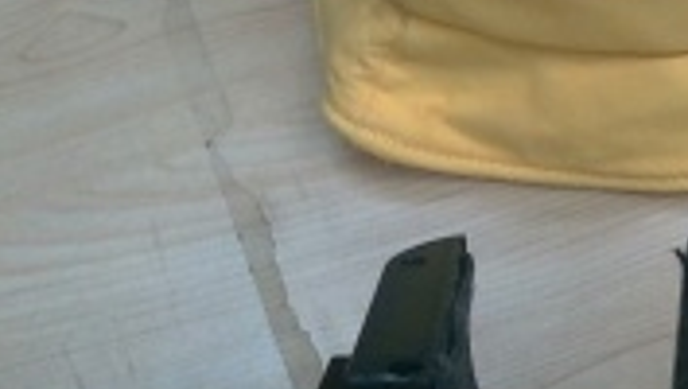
The difference in camera distance, the spot at column 145, row 134 minus the spot at column 402, row 355, is 17 centimetres.
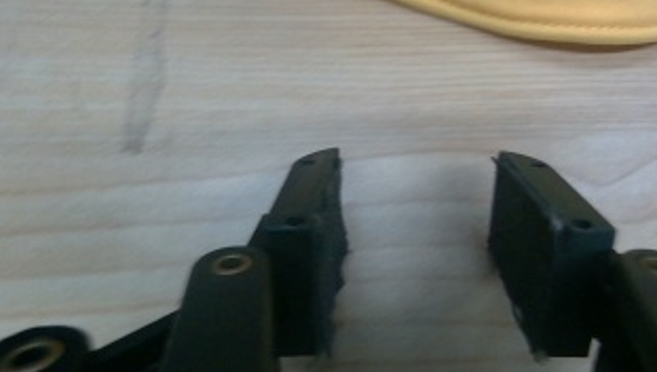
The difference in camera distance, the spot at column 163, row 36 minus the spot at column 592, row 292, is 7 centimetres.
